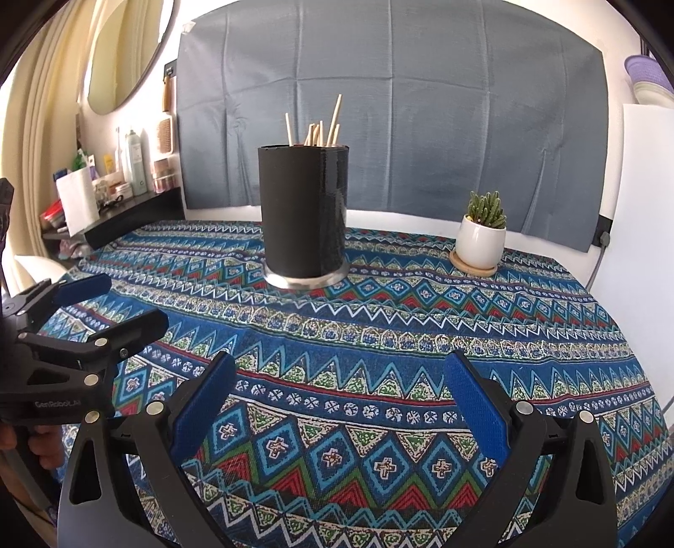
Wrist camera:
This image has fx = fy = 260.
Of the white pot at (480, 244) and the small spiky cactus, the narrower object in reality is the small spiky cactus.
To place the white pot at (480, 244) at the cloth at (340, 432), the robot would have to move it horizontally to the left in the image.
Toward the small spiky cactus, the cloth at (340, 432) must move in the image in this vertical direction: up.
The cloth at (340, 432) lies, in relation to the small spiky cactus, on the left side of it in the image.
